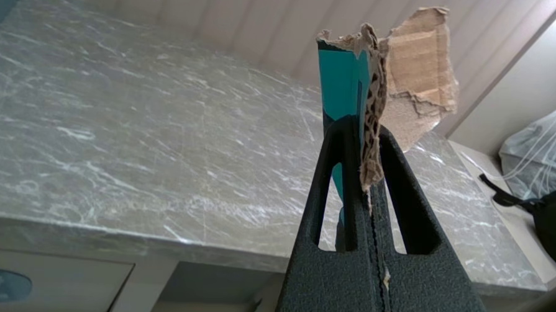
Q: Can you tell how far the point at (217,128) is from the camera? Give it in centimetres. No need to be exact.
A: 65 centimetres
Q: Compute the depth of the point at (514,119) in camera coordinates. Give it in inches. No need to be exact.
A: 44 inches
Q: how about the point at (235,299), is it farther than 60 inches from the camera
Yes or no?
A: no
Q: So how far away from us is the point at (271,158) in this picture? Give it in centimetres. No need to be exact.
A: 66 centimetres
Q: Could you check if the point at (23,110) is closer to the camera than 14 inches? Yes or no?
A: no
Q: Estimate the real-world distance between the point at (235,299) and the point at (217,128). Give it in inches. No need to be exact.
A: 17 inches
